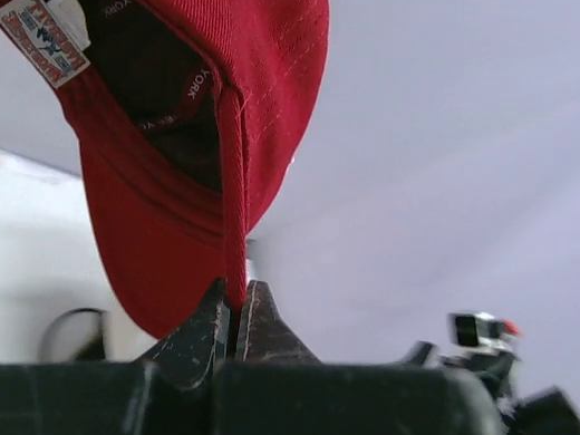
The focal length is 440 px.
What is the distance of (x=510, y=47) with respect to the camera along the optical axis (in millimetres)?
647

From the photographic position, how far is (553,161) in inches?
31.74

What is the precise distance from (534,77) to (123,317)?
0.745m

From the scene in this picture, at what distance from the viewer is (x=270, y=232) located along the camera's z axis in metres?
1.044

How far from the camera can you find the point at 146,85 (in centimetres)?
15.7

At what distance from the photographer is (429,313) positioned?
0.853 m

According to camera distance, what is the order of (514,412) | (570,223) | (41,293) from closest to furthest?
(514,412)
(41,293)
(570,223)

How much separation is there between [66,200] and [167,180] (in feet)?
1.781

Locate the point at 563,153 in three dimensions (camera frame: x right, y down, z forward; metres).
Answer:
(0.478, -0.111, 0.801)

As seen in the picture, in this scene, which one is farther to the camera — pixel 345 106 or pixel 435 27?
pixel 345 106

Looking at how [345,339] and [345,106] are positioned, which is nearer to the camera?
[345,106]

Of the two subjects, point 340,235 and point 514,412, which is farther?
point 340,235

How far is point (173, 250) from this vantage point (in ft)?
0.557

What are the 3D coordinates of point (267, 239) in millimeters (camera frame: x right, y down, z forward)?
(-57, 54, 1075)

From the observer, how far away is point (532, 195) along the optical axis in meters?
0.810

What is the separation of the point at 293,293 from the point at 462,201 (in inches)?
16.01

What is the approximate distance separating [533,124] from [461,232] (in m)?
0.230

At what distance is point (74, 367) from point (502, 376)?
1.643 feet

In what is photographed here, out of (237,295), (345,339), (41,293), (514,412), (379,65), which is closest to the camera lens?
(237,295)

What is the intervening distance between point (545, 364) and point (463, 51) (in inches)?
20.54

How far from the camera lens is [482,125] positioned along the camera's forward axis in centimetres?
83.6

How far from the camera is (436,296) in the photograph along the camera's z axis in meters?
0.854

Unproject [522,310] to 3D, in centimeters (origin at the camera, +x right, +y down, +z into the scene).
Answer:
(40.3, 16.3, 77.8)
